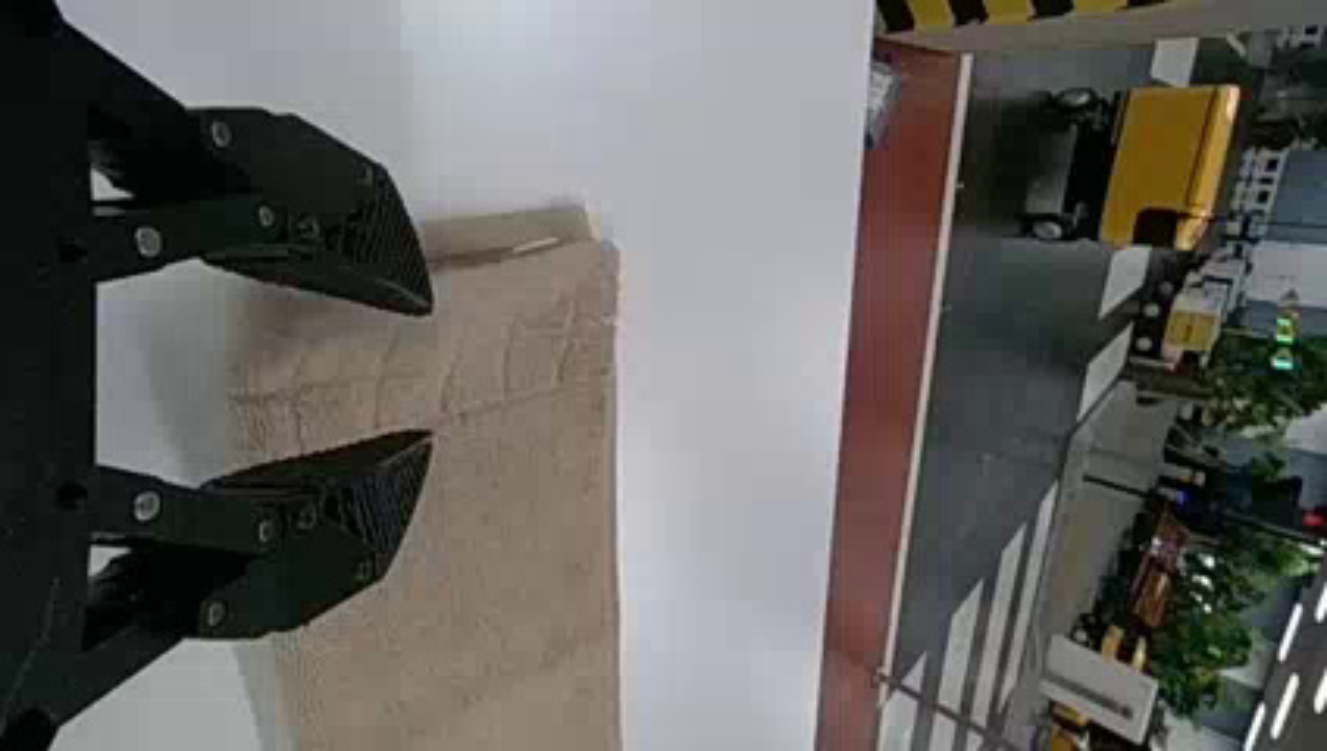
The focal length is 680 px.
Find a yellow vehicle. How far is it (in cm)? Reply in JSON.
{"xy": [1134, 195], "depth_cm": 316.6}
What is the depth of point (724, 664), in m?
0.516
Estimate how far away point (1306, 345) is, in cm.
717.2
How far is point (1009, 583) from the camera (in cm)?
526.1
